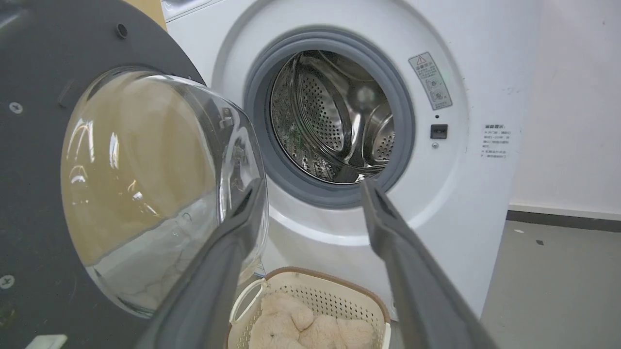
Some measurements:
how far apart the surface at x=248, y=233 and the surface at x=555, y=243 100.2cm.
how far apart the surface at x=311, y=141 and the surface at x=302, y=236 41.3cm.
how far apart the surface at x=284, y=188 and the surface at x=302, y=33 31.2cm.
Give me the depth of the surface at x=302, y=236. 55.5cm.
